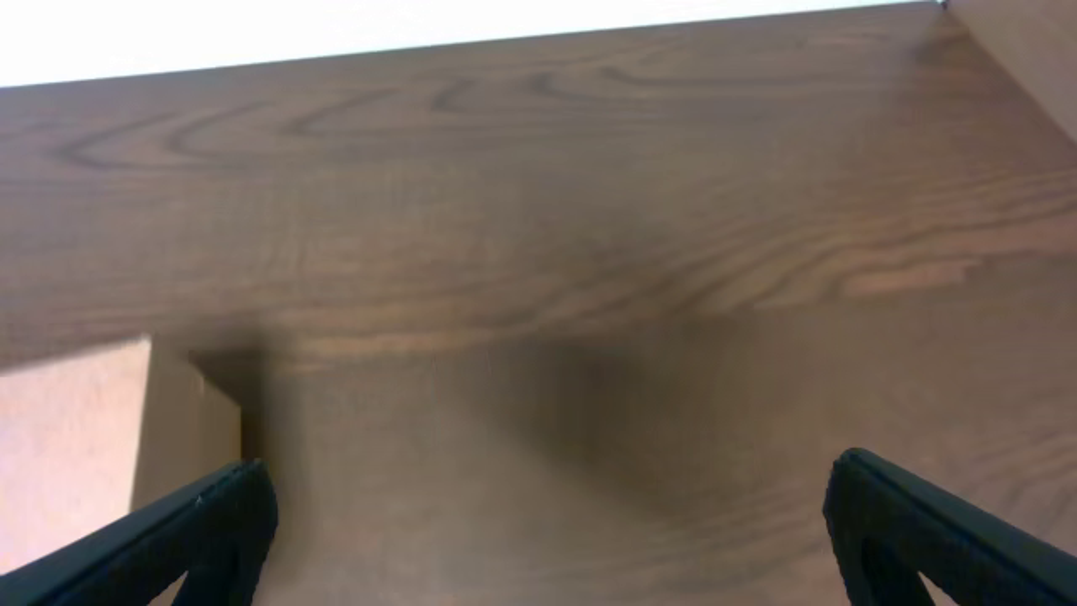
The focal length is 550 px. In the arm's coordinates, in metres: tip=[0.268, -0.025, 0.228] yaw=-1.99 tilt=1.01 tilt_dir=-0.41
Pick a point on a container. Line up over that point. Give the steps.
Container: pixel (84, 455)
Where the gripper would land: below the picture
Gap right in the picture: about -0.200 m
Gap up in the picture: about 0.050 m
Picture right, in the arm's axes = (cos(yaw), sin(yaw)) = (cos(-1.99), sin(-1.99)) = (-0.407, -0.913)
Picture up, in the arm's axes = (-sin(yaw), cos(yaw)) = (0.913, -0.407)
Move = gap right * picture right + gap up * picture up = -0.200 * (-0.407, -0.913) + 0.050 * (0.913, -0.407) = (0.127, 0.162) m
Goal = tip + move = (0.268, -0.025) + (0.127, 0.162) = (0.395, 0.137) m
Distance to move = sqrt(0.127^2 + 0.162^2) = 0.206 m
Lined up before moving (within 0.02 m)? 0.206 >= 0.02, so no
